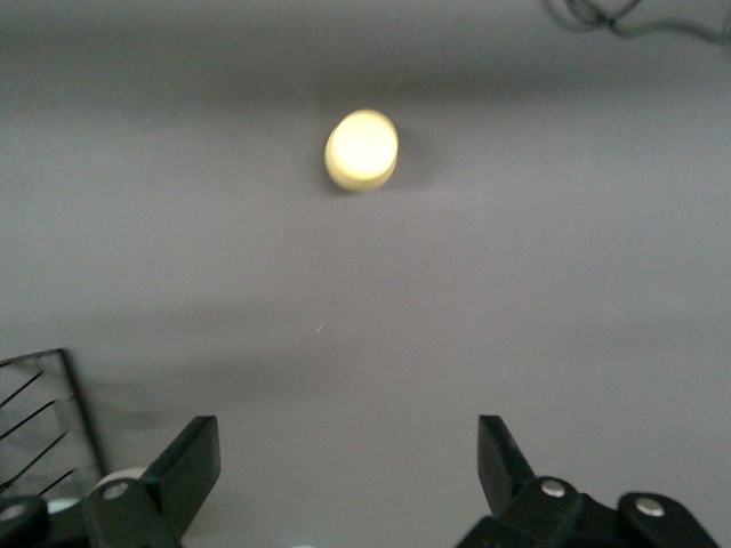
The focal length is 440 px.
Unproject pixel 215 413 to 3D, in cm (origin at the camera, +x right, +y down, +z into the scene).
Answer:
(-18.0, 16.3, 51.8)

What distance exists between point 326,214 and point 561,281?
0.283m

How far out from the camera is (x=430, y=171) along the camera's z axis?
1.586 ft

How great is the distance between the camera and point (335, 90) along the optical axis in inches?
18.22

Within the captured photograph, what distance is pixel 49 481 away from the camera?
0.520 m

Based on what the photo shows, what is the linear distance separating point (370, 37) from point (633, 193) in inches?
13.41

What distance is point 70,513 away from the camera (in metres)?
0.105

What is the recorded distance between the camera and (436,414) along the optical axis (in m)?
0.536

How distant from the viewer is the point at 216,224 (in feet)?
1.574

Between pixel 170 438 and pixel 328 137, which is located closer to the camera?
pixel 328 137

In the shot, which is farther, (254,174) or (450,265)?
(450,265)

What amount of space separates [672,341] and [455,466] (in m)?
0.308

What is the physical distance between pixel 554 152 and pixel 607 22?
0.144 meters

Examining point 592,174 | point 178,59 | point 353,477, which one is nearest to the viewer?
point 178,59

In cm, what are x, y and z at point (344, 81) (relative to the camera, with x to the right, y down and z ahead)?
(-2.5, -20.4, 46.2)

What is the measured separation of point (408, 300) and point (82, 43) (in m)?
0.429

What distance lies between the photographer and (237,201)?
0.477 m

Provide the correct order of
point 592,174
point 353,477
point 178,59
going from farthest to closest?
1. point 353,477
2. point 592,174
3. point 178,59

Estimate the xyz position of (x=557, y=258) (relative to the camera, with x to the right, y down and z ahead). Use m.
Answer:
(0.219, -0.020, 0.510)

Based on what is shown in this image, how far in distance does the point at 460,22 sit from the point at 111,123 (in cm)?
37.9

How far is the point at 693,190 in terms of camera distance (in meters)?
0.505

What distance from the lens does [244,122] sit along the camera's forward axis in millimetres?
463
